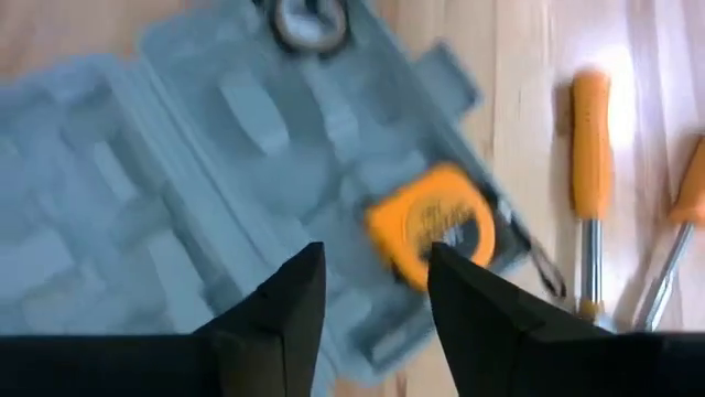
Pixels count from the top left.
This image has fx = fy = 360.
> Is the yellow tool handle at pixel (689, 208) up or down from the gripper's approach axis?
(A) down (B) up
A
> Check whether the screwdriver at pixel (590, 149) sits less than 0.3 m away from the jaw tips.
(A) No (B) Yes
B
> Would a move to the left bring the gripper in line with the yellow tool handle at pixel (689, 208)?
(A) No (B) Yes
A
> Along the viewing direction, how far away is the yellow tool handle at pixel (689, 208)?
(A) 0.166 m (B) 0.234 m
B
